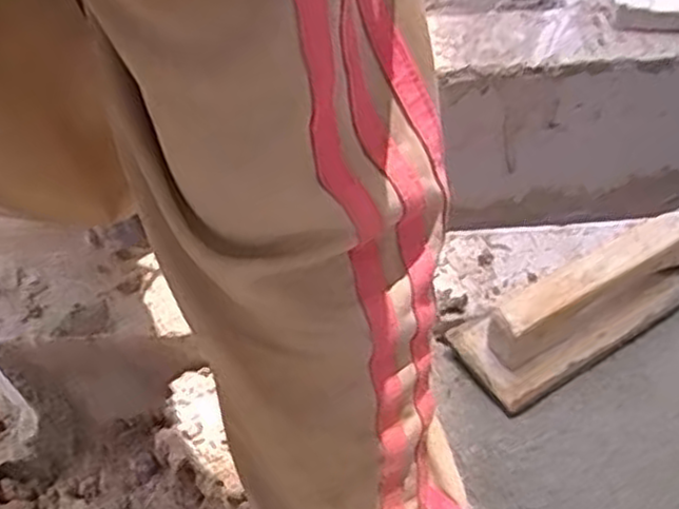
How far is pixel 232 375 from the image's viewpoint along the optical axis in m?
0.324

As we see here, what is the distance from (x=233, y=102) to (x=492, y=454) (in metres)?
0.365

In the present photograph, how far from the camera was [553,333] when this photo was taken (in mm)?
550

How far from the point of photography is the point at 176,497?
67.8 centimetres

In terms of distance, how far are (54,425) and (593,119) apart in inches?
24.47

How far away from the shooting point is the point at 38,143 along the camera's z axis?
0.613 m

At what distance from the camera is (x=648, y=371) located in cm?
55.5

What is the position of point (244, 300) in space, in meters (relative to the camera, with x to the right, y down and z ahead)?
(-0.035, 0.019, 0.299)

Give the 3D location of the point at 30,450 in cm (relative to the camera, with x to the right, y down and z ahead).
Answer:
(-30.2, 19.5, 77.7)

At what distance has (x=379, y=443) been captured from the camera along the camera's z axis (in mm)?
330

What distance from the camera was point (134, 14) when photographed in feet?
0.753

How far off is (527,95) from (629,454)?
432mm

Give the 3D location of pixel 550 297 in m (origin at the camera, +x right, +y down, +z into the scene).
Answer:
(0.147, 0.031, 0.538)

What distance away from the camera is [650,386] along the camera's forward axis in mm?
546

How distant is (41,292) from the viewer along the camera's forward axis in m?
0.682
